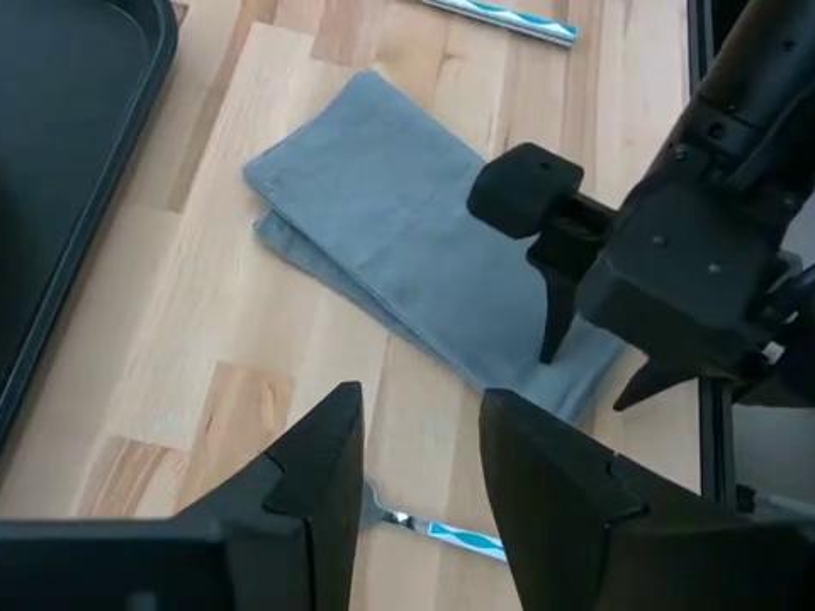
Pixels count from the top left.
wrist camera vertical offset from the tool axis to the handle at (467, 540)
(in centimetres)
down 14.8
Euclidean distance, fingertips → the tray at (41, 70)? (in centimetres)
35.6
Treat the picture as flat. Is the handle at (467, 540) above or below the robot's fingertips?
below
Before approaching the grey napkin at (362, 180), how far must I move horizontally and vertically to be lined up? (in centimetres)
left 1.8 / up 1.5
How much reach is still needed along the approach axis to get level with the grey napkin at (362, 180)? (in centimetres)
24.8
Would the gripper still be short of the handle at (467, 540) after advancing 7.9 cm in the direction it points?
yes
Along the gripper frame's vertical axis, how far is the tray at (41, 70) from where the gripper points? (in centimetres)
up 8.0
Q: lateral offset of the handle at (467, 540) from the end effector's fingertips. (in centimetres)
right 3.7
